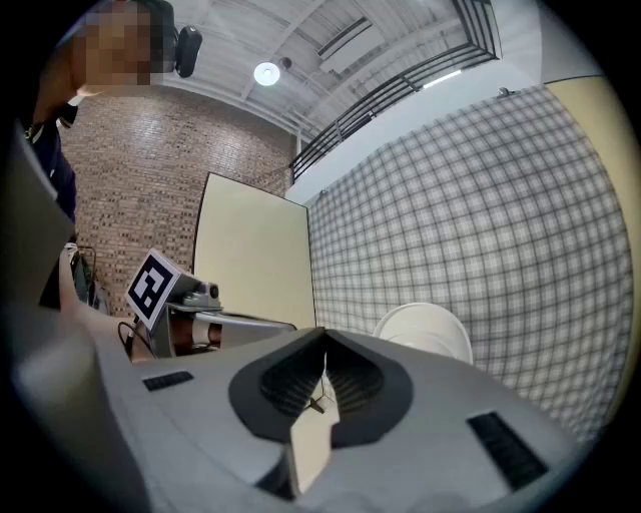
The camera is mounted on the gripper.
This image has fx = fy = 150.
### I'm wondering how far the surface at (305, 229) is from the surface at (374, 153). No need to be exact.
roughly 81 cm

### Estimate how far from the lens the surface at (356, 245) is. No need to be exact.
roughly 89 cm

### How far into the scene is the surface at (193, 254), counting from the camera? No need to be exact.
roughly 68 cm

